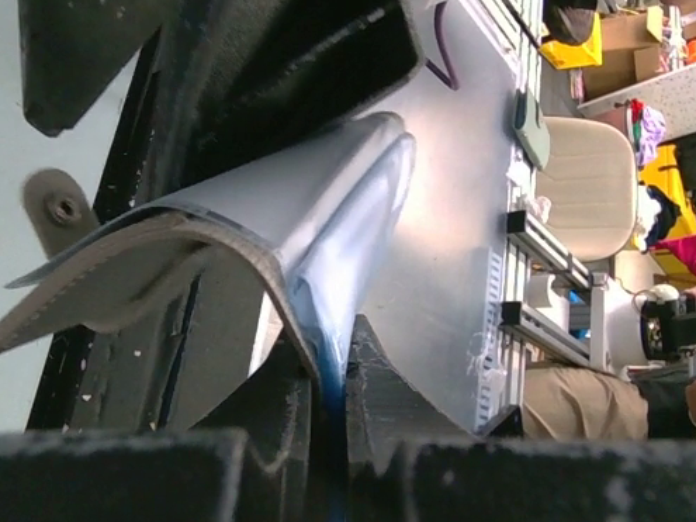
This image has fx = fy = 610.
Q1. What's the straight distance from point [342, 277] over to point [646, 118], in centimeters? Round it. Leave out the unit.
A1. 367

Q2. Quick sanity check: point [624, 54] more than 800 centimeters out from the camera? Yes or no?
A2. no

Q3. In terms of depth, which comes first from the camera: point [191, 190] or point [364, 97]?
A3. point [191, 190]

